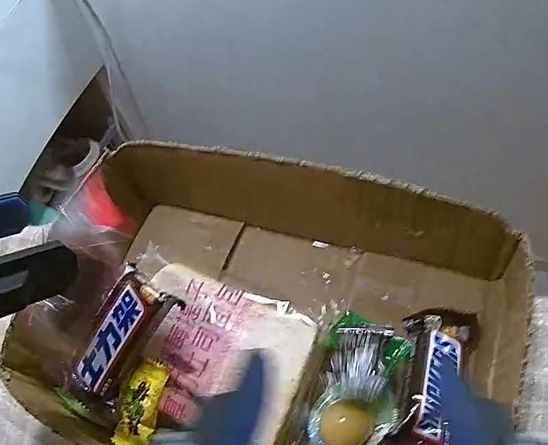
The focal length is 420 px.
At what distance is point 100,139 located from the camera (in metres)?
0.79

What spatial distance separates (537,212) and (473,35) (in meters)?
0.43

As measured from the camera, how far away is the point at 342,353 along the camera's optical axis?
0.658ft

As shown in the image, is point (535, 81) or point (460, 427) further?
point (535, 81)

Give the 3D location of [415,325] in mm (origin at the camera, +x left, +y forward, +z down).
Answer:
(-73, 204, 53)

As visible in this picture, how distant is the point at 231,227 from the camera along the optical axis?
0.912 feet

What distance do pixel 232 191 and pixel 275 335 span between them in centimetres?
9.7

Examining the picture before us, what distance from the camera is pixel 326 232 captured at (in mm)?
250

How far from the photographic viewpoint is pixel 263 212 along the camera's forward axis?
0.855ft

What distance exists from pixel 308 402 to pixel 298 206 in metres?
0.11

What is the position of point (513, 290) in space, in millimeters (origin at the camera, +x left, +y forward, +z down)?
(-117, 181, 32)

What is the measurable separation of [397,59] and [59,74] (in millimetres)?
542

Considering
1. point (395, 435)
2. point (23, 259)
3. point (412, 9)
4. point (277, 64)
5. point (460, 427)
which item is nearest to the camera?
point (460, 427)

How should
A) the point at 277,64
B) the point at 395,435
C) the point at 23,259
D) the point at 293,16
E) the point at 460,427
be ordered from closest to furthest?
1. the point at 460,427
2. the point at 23,259
3. the point at 395,435
4. the point at 293,16
5. the point at 277,64

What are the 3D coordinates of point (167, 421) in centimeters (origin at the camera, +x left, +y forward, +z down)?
(5.5, 18.6, 9.5)

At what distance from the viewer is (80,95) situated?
680 mm

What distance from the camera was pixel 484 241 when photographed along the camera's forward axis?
20.0cm

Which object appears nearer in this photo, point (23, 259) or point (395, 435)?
point (23, 259)

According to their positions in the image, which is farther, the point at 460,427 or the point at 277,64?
the point at 277,64

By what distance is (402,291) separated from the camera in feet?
0.75

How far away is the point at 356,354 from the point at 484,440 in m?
0.13

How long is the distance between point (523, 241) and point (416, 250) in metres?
0.07

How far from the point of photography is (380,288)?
0.764ft
